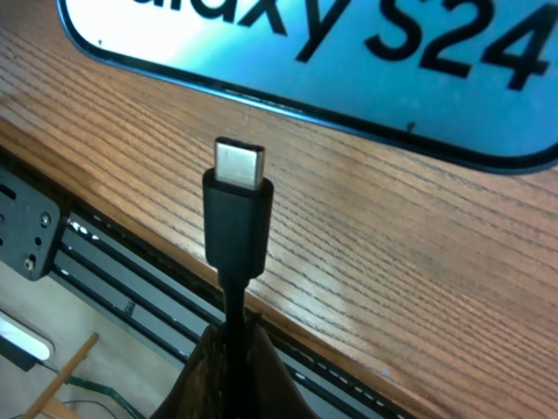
Comparing how far point (9,314) and point (269,119) are from the camera, the nearer is point (269,119).
The distance between the lens and point (24,250) is 0.255 metres.
The distance from the camera to point (156,315) is 0.255 metres.
The distance separating point (9,314) and point (494,350) is roughly 1.712 metres.
